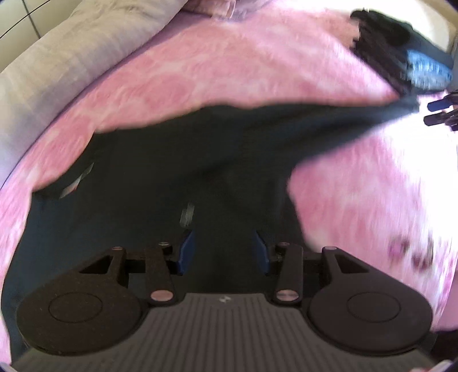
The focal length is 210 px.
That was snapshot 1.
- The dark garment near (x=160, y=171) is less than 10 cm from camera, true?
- no
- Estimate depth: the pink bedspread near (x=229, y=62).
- I'd say 36.3 cm.
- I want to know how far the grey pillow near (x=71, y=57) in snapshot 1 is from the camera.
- The camera is 29.2 cm from the grey pillow near (x=71, y=57) in snapshot 1.
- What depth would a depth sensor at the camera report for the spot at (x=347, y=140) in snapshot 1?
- It's roughly 27.9 cm from the lens.
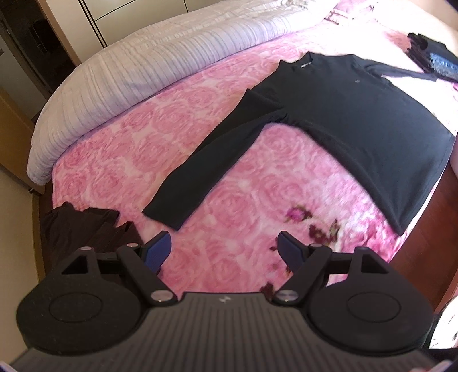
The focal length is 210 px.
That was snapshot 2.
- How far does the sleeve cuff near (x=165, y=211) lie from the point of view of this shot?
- Estimated at 45.7 cm.
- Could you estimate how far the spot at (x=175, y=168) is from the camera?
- Approximately 50.9 cm.
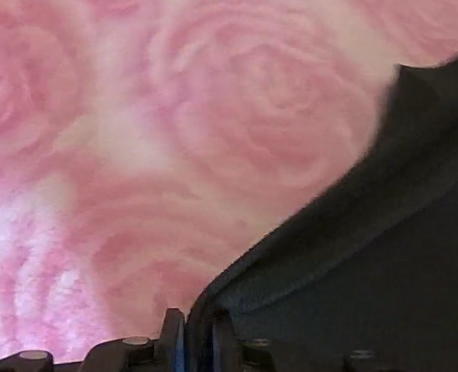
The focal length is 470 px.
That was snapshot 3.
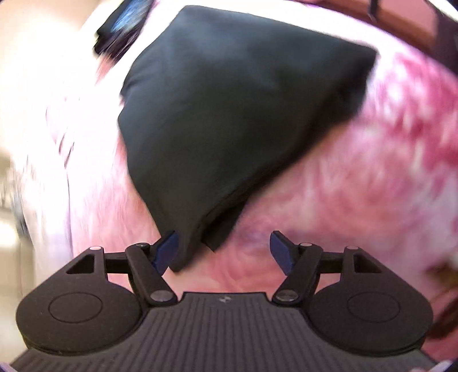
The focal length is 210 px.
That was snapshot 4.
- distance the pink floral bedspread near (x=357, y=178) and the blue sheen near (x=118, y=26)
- Looks like 94.7 cm.
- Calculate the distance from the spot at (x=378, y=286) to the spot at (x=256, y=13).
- Just about 37.7 cm.
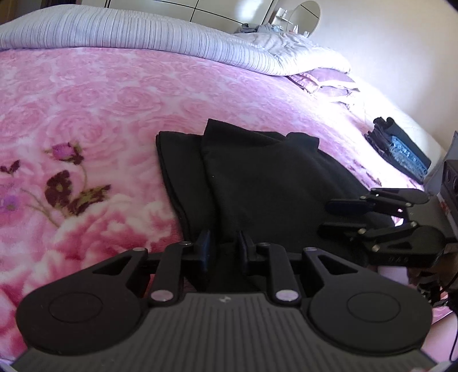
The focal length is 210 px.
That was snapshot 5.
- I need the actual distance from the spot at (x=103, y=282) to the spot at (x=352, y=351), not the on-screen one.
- ~8.1 cm
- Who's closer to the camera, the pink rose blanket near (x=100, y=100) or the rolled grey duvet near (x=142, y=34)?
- It's the pink rose blanket.
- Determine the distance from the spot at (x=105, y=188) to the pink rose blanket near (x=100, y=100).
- 19.9 cm or so.
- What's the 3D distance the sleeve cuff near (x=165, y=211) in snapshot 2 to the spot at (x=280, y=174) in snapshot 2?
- It comes to 26.4 cm.
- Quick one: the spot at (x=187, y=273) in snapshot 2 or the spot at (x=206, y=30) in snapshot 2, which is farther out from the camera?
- Looks like the spot at (x=206, y=30) in snapshot 2.
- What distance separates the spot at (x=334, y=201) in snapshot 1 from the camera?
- Around 24.4 cm.
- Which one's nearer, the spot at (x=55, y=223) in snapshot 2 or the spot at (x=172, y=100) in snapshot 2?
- The spot at (x=55, y=223) in snapshot 2 sits closer.
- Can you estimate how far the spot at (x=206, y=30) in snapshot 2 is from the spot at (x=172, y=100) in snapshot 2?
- Straight line: 32.7 cm.
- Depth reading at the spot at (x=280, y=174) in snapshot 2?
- 45.4 cm, roughly.
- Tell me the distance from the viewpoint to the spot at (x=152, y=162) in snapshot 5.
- I'd say 21.7 cm.
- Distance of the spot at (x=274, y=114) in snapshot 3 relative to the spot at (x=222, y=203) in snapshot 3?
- It's about 5.6 cm.
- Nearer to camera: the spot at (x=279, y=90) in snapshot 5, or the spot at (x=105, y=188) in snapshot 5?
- The spot at (x=105, y=188) in snapshot 5 is nearer.
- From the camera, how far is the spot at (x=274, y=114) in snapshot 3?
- 23.3 cm.
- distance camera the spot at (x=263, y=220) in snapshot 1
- Depth: 23.8 cm.
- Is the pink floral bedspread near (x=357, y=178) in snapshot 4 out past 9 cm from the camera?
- yes
